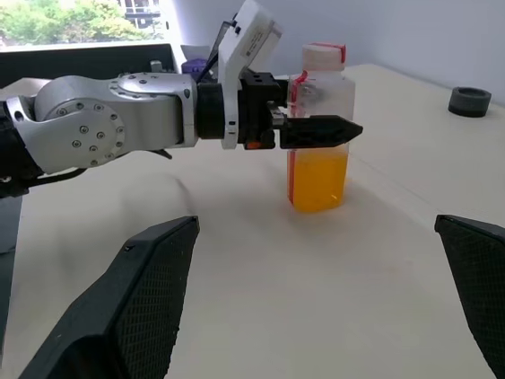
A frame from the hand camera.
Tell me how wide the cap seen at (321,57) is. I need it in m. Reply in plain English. My estimate is 0.021 metres.
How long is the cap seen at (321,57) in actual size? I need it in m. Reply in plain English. 0.036 metres, roughly.
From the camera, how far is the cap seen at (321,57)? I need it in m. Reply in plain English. Close to 0.284 metres.
